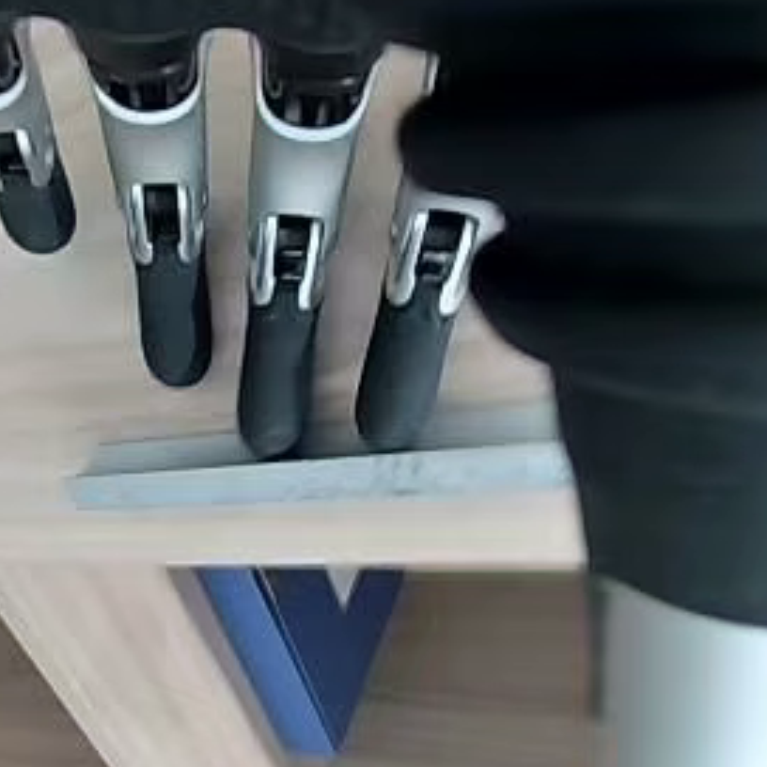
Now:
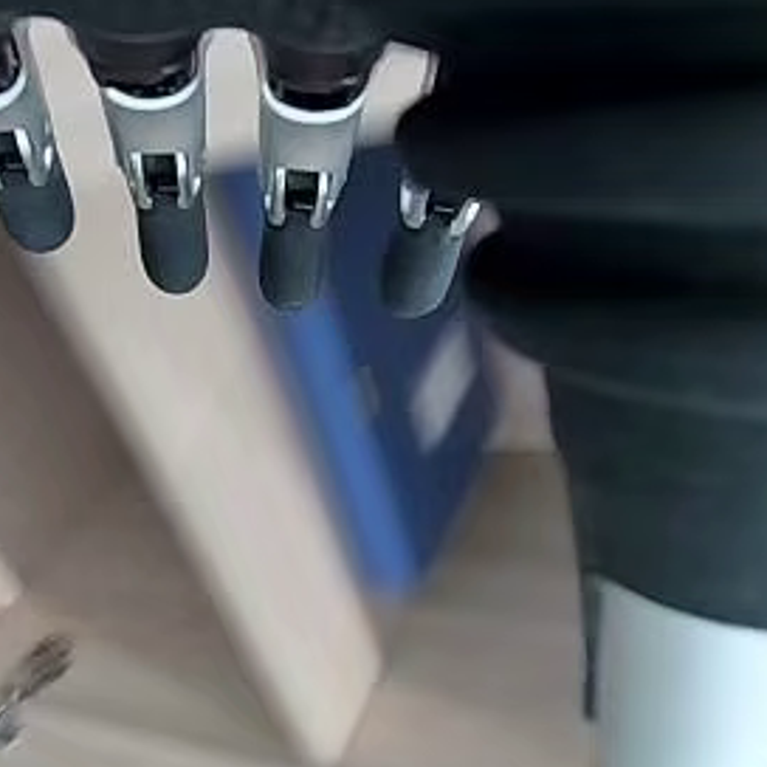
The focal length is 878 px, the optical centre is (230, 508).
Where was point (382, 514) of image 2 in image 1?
[291, 687]
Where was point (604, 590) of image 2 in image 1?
on the gripper
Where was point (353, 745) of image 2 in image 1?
out of view
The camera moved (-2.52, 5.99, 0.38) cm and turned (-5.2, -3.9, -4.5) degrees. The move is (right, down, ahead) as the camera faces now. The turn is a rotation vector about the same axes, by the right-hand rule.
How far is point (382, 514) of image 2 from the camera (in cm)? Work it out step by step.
In image 1: (291, 687)
Lens distortion: small
Corrected for the turn = (291, 687) rotated by (5.2, 3.9, 4.5) degrees = (339, 613)
Parallax in y = 613 − 514 = 99 px
Pixels from centre = 613 − 508 = 105 px
Depth = (focal length × move down − pixels from centre × move ahead) / parallax = (878 × 5.99 − 105 × 0.38) / 99 = (5259.22 − 39.9) / 99 = 5219.32 / 99 = 52.7 cm
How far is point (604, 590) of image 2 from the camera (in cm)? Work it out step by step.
In image 1: it moves with the camera, so can't triangulate
Estimated depth ≈ 7.6 cm
